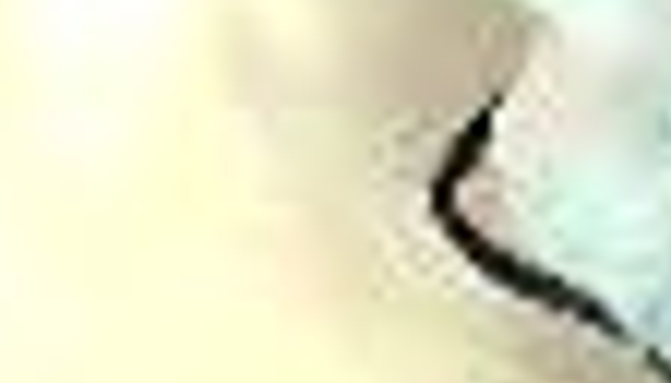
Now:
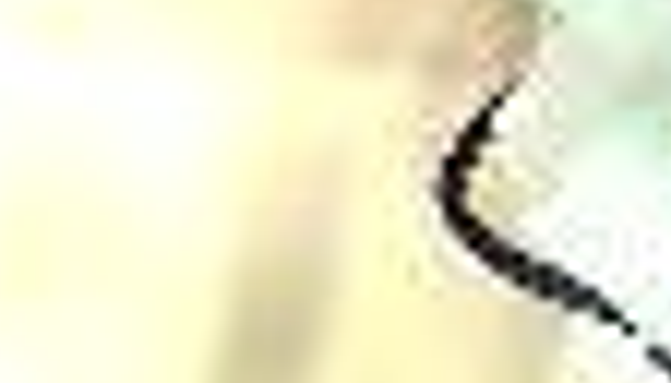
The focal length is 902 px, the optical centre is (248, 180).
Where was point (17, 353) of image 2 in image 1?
out of view
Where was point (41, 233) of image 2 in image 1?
out of view
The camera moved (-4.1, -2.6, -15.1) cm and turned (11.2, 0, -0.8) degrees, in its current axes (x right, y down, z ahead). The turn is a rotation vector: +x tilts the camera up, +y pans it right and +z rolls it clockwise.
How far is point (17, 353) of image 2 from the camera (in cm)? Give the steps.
Match in image 1: out of view, so can't triangulate
Depth ≈ 30.2 cm
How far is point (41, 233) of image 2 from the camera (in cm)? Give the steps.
Match in image 1: out of view, so can't triangulate
Depth ≈ 29.1 cm
